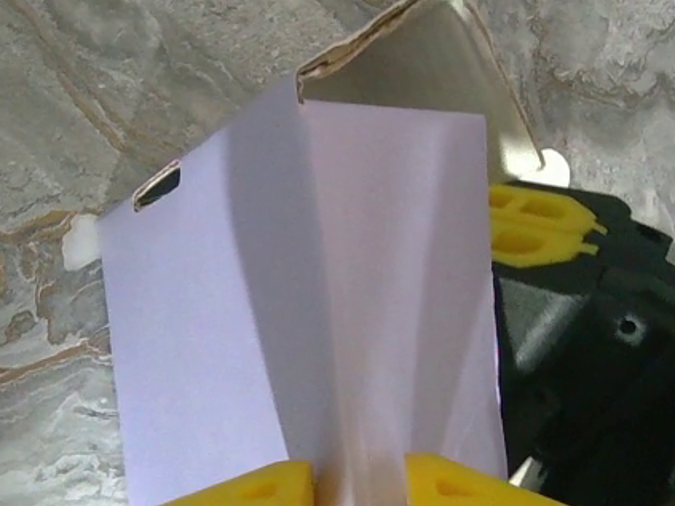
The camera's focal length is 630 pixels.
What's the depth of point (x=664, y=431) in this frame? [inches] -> 4.5in
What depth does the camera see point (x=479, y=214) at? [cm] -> 10.6cm
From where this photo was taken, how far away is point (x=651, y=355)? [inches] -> 4.4in
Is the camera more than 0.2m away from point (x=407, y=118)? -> No
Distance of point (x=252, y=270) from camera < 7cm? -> No
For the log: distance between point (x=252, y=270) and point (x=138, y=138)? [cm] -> 12.8cm
